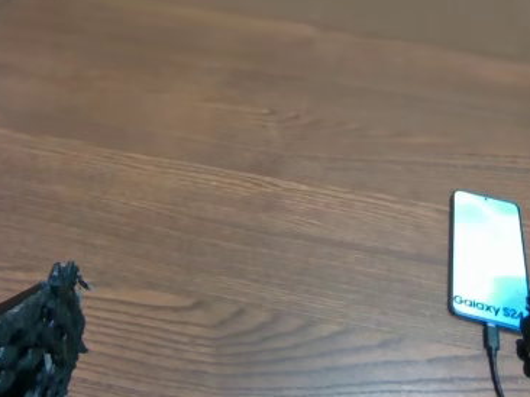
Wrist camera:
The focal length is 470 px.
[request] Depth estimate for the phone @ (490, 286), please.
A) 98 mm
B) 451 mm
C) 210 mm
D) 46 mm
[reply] B
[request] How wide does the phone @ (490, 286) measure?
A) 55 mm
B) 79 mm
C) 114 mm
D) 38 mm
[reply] B
